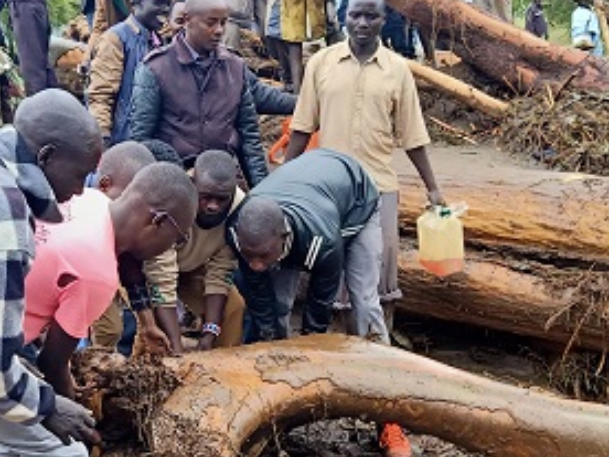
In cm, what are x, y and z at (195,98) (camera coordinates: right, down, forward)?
(-56, -66, 568)

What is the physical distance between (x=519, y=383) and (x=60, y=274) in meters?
3.41

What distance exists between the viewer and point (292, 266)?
497 centimetres

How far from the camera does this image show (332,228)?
495 centimetres

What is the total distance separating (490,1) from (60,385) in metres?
7.04

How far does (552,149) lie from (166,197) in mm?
4847

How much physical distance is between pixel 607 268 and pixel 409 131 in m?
1.21

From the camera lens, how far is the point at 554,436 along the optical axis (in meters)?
4.34

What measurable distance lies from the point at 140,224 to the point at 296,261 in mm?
1691

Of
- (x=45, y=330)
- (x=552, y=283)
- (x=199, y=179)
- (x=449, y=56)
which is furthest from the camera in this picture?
(x=449, y=56)

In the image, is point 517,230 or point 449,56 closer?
point 517,230

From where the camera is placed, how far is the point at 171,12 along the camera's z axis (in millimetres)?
6768

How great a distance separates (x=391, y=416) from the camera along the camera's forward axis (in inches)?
175

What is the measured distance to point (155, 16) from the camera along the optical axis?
6351mm

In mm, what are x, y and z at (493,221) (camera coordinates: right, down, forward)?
(1006, -26, 6057)

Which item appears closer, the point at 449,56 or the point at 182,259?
the point at 182,259

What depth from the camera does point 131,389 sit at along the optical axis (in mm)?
4001

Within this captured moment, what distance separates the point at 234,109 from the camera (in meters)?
5.81

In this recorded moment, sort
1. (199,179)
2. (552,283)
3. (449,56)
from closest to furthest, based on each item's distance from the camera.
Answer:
(199,179), (552,283), (449,56)

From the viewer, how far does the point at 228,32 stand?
361 inches

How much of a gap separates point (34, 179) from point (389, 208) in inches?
135

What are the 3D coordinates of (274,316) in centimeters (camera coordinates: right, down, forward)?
(-14, 41, 513)

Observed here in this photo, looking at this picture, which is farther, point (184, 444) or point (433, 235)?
point (433, 235)
